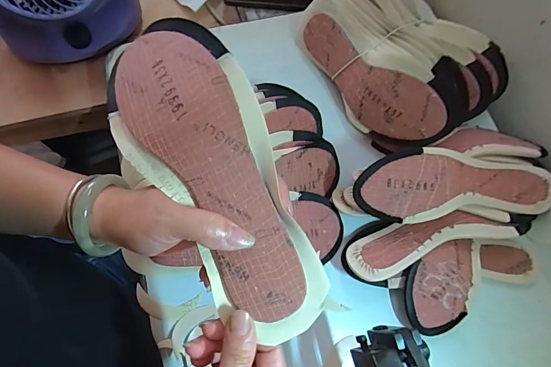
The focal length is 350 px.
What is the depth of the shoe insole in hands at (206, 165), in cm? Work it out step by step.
Opposite edges: (143, 34), (294, 338)
True size ~ 23.7 cm
Apparent size = sqrt((294 - 143)**2 + (338 - 34)**2) = 339 px
Distance from the camera = focal length * true size / apparent size = 350 * 23.7 / 339 = 24.5 cm
